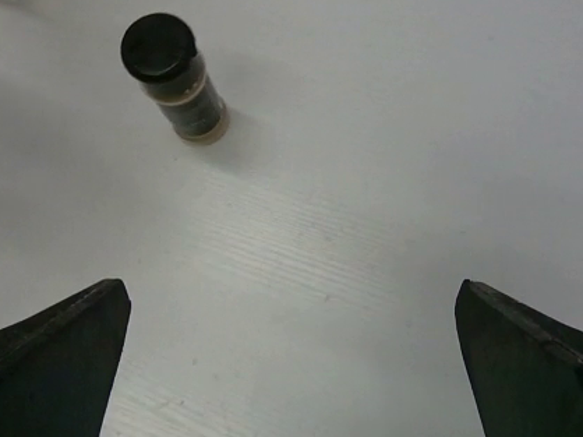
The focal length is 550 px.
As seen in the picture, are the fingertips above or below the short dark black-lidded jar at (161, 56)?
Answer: In the picture, the fingertips are below the short dark black-lidded jar at (161, 56).
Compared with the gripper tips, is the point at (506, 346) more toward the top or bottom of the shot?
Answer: The point at (506, 346) is nearer the bottom of the shot than the gripper tips.
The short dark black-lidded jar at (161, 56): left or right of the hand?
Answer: Going by the photo, left.
